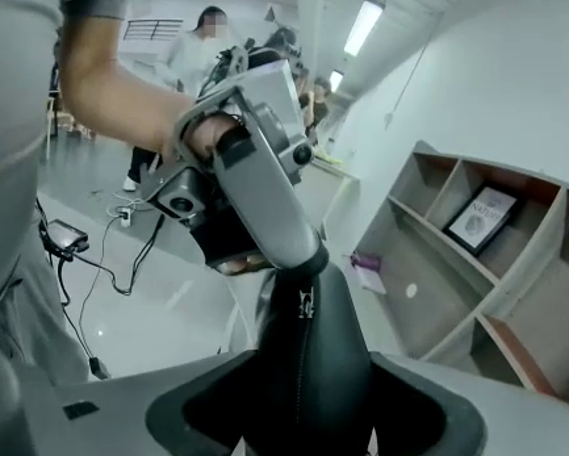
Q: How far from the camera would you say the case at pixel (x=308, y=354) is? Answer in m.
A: ~0.081 m
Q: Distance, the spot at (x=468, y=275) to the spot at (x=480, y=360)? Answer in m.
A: ~0.221 m
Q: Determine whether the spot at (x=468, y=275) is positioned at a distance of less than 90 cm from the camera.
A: yes
